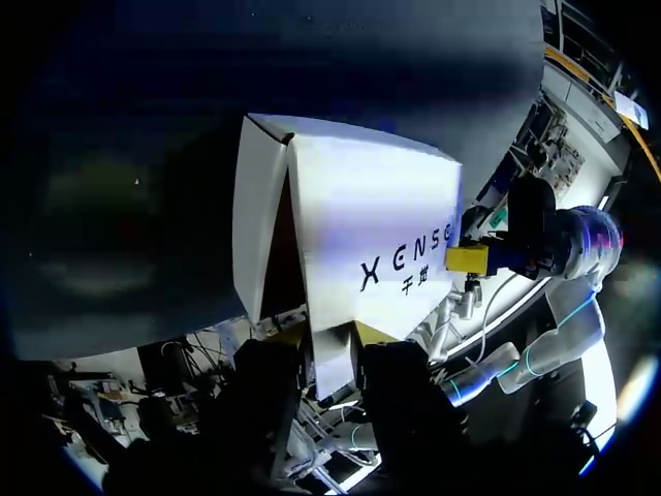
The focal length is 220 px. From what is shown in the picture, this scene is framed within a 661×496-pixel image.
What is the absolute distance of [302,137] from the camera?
0.07 m

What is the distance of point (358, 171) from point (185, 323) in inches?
8.21

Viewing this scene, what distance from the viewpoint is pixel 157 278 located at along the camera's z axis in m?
0.12

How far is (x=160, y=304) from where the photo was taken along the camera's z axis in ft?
0.43

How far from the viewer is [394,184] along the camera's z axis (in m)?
0.10

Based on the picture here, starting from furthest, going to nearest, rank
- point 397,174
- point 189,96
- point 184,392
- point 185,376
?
point 185,376 → point 184,392 → point 397,174 → point 189,96

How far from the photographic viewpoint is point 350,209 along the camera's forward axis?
3.50 inches

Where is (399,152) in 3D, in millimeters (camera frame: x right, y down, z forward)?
(35, -47, 103)

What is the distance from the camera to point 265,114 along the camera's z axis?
0.292 ft

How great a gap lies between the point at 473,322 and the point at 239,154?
504.4cm

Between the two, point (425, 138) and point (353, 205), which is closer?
point (353, 205)

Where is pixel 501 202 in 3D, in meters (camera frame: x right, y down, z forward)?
(3.163, -0.770, 3.135)

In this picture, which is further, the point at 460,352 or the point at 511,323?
the point at 460,352

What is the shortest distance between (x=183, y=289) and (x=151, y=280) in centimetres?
3.1

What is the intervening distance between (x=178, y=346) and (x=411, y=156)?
1542mm

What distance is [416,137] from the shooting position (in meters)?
0.18

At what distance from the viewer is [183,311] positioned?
15.6cm

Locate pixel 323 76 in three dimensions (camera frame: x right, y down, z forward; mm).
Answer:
(-4, -87, 90)

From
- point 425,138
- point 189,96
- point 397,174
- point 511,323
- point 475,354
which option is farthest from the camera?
point 475,354

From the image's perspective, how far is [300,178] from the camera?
7.1 centimetres

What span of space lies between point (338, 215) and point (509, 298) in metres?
5.18

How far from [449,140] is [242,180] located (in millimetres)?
235

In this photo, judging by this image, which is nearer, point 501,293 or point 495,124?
point 495,124
